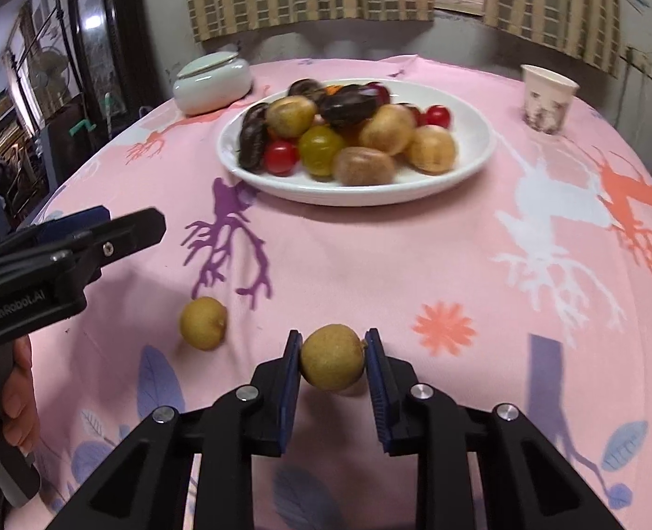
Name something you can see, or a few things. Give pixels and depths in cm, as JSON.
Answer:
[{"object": "held fruit", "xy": [333, 358], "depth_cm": 10.0}, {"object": "pink tablecloth", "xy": [433, 250], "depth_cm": 16.9}]

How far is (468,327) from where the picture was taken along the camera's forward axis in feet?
0.443

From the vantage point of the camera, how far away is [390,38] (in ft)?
2.369

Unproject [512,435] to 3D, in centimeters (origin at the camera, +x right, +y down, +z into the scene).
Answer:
(4.6, 4.2, 5.0)

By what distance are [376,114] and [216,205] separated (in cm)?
14.2

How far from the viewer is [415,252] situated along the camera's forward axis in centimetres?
17.0

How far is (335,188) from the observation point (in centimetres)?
16.1

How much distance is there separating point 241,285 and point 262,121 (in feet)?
0.424

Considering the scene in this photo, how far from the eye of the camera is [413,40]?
0.701 m

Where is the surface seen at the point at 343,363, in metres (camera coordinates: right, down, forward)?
(0.006, 0.035, 0.100)

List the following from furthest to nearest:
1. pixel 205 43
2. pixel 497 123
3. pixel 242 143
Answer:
pixel 205 43
pixel 497 123
pixel 242 143

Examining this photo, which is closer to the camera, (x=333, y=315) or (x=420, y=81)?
(x=333, y=315)

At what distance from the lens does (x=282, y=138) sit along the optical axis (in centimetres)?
20.7

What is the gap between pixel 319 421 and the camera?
117mm

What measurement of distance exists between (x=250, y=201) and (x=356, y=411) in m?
0.171

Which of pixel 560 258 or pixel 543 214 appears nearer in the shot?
pixel 560 258

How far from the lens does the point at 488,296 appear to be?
5.64 inches

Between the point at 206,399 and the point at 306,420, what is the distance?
54mm
